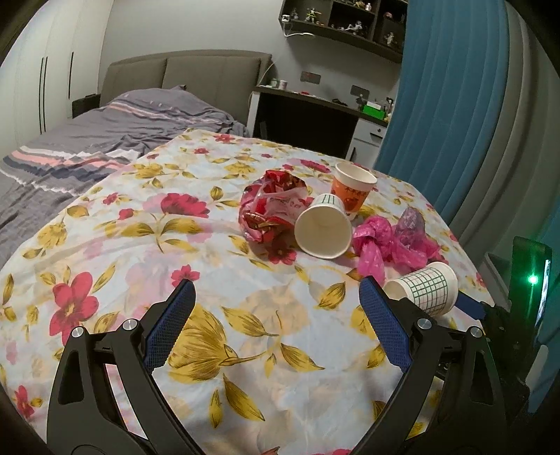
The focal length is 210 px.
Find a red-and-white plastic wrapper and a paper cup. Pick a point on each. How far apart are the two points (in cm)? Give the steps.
Red-and-white plastic wrapper: at (275, 200), depth ≈ 24.5 cm
Paper cup: at (323, 228), depth ≈ 24.5 cm
Difference in the image plane ≈ 6.5 cm
Depth difference = 24.5 − 24.5 = 0.0 cm
Distance = √(difference in the image plane² + depth difference²) = √(6.5² + 0.0²) = 6.5 cm
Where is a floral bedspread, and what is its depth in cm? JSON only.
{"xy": [277, 359], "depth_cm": 15.1}
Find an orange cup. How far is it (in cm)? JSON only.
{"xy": [352, 182], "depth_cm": 29.6}
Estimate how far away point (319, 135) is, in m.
1.465
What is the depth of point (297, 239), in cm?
25.9
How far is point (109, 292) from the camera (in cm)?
15.4
